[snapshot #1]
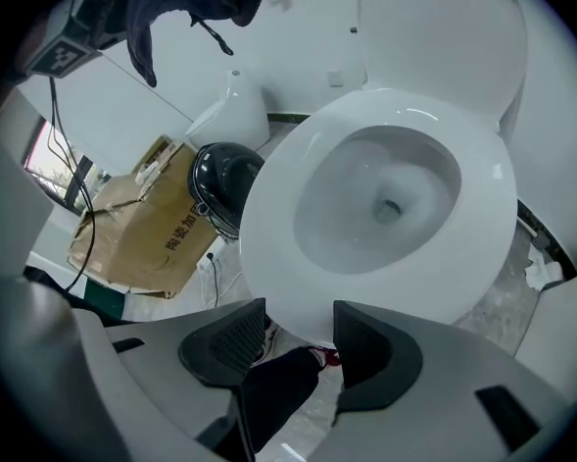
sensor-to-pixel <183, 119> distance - 103.4 cm.
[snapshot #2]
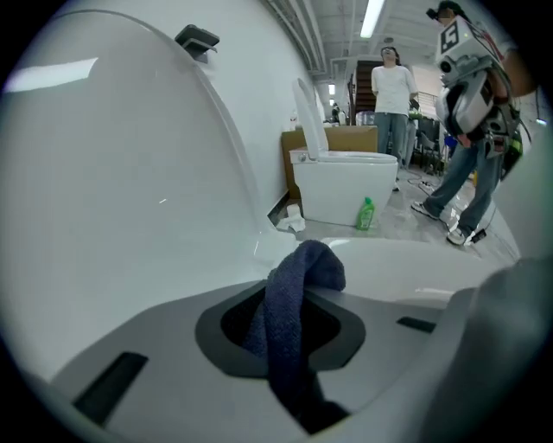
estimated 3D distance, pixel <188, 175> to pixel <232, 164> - 5.9 cm.
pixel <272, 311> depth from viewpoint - 7.8 cm.
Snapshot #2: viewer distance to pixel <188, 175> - 10.3 cm.
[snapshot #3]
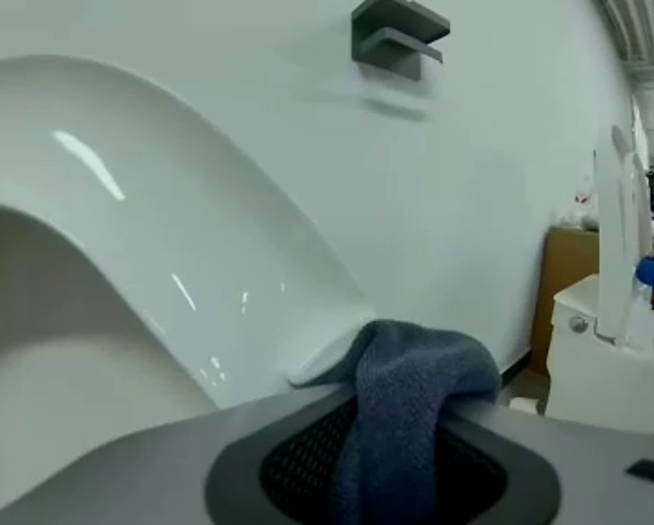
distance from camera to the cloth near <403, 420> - 8.4 cm.
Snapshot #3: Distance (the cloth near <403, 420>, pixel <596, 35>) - 286.1 cm.
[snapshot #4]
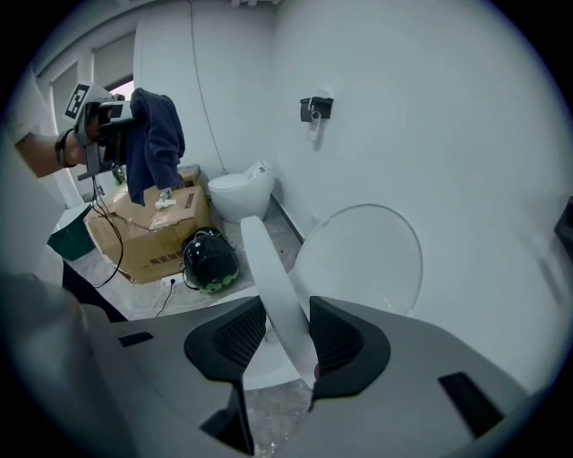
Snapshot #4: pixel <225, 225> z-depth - 126.0 cm.
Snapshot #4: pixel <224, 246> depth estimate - 74.2 cm.
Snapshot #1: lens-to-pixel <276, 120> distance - 118.0 cm.
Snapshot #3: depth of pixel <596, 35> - 108.6 cm.
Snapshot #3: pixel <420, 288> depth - 58.1 cm.
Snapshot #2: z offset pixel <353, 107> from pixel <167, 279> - 250.9 cm.
